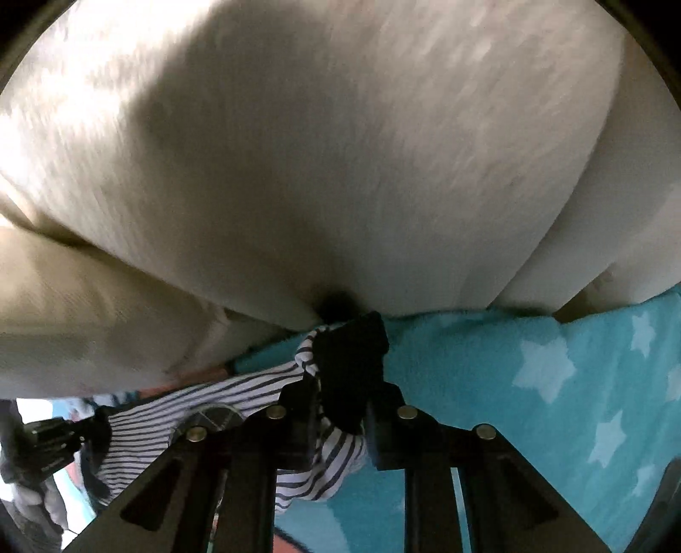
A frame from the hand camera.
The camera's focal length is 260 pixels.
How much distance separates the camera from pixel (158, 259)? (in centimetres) 8.3 cm
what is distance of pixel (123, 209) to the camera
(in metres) 0.060 m
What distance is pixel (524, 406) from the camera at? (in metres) 0.130 m
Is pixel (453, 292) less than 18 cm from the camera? yes
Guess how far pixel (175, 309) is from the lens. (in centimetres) 12.1 cm
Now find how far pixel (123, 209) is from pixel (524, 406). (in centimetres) 23.1 cm
